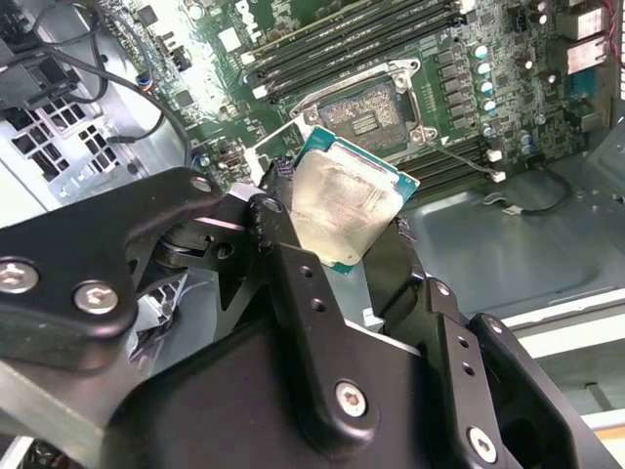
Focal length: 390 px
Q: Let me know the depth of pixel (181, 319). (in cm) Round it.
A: 36
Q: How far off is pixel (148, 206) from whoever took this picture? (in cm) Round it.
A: 9
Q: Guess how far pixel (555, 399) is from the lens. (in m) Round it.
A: 0.09
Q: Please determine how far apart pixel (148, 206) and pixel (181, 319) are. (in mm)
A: 303
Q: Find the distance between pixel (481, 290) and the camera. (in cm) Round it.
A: 25
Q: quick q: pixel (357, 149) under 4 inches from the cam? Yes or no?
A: No.
